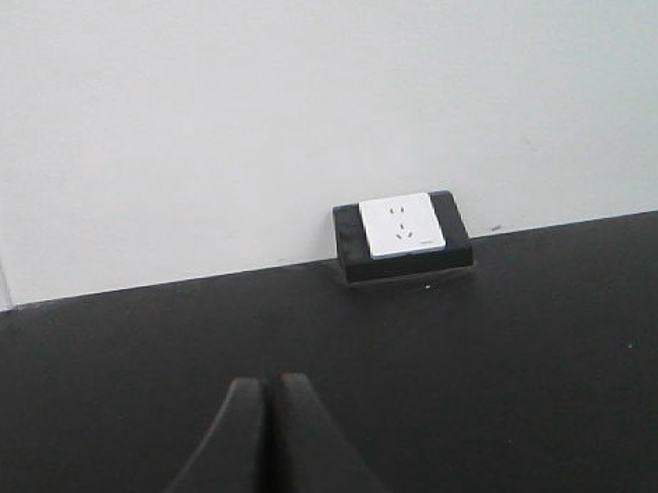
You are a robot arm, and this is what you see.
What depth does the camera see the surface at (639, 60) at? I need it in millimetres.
839
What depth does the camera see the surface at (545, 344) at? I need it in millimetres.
618
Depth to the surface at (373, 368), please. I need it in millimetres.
610
